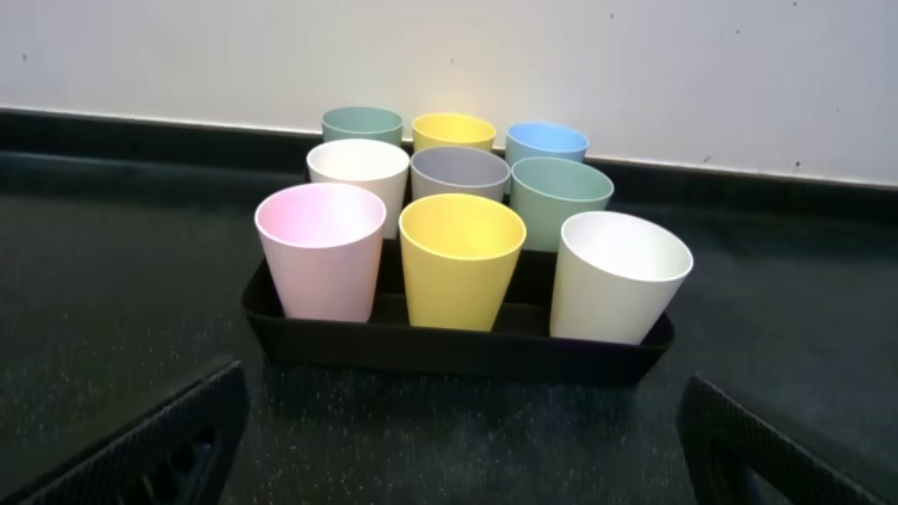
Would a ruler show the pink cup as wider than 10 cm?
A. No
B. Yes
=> A
